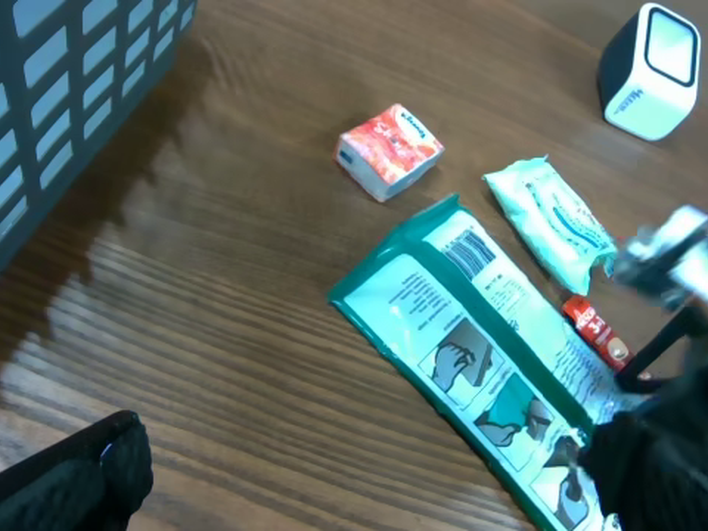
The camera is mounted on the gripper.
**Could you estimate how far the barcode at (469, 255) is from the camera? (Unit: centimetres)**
approx. 34 centimetres

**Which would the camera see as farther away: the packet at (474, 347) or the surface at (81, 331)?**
the packet at (474, 347)

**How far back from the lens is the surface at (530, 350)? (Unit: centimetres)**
approx. 32 centimetres

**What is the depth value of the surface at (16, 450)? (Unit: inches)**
approx. 9 inches

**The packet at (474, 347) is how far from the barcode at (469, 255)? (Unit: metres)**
approx. 0.07 metres

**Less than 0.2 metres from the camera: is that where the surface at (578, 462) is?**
nope

